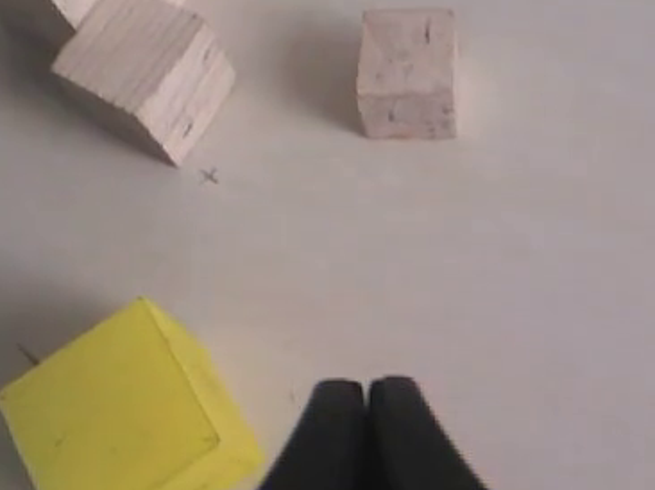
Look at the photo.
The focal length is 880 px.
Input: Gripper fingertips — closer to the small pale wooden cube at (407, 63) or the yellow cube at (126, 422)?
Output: The yellow cube is the nearer one.
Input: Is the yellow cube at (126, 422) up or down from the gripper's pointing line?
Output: Move the gripper down.
